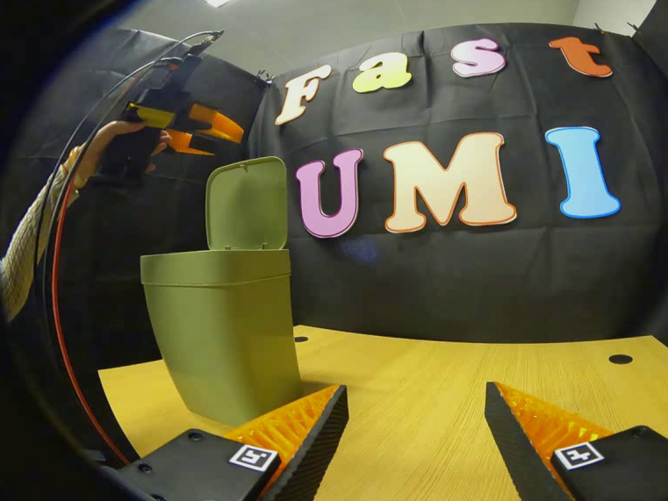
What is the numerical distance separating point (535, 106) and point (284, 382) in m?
0.991

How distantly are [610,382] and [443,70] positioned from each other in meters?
1.132

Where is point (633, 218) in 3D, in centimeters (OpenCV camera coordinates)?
(73.2, -11.3, 39.2)

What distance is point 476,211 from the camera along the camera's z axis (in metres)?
0.670

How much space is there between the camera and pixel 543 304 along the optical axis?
0.550 metres

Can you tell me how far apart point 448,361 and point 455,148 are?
0.659 m

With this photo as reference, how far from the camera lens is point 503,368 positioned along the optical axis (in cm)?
45.4

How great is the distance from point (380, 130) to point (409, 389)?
870 mm

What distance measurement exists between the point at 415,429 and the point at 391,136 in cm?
89.7

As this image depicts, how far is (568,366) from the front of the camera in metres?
0.376

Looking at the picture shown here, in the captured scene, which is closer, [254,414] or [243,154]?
[254,414]

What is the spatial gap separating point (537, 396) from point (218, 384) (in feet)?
1.656

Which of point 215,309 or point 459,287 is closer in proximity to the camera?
point 215,309

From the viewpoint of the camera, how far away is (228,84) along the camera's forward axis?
1.090 meters

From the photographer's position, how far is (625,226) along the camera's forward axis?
16.10 inches

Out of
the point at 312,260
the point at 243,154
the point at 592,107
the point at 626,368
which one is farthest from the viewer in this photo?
the point at 243,154

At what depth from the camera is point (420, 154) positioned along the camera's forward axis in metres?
0.778

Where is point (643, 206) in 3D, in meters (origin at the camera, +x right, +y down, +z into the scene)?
(0.766, -0.153, 0.368)

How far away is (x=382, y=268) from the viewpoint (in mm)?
843

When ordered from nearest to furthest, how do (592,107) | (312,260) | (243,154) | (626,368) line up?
(626,368) < (592,107) < (312,260) < (243,154)

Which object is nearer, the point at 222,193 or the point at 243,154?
the point at 222,193

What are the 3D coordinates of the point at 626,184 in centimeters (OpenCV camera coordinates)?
(72.6, -22.1, 40.2)

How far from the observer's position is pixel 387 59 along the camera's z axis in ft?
2.909
